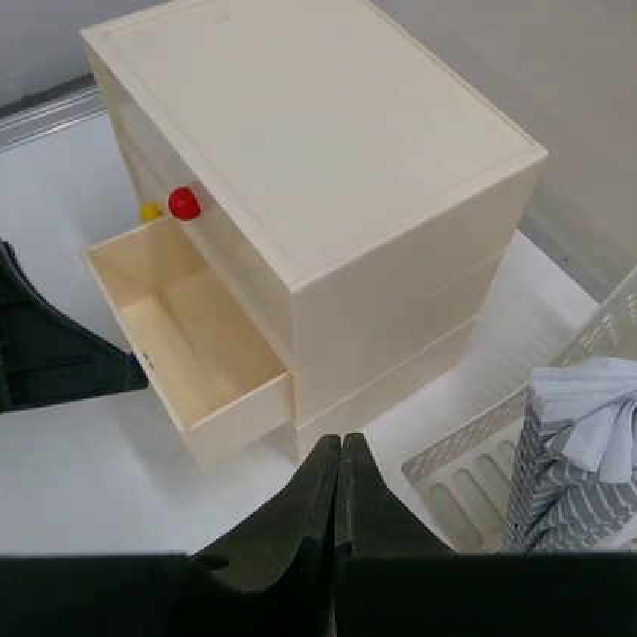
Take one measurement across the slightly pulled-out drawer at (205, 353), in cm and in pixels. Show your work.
True span ≈ 16.0 cm
Endpoints: (132, 231), (256, 439)
Span in the image = sqrt((256 - 132)^2 + (439 - 231)^2) = 242 px
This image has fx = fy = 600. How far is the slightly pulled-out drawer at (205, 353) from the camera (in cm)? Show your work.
Distance from the camera = focal length * true span / span in the image = 600 * 16.0 / 242 = 39.7 cm
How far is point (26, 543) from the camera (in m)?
0.437
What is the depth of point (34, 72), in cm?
70.9
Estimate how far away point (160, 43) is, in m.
0.351
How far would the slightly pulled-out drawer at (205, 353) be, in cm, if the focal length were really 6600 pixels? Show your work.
Distance from the camera = focal length * true span / span in the image = 6600 * 16.0 / 242 = 436.4 cm
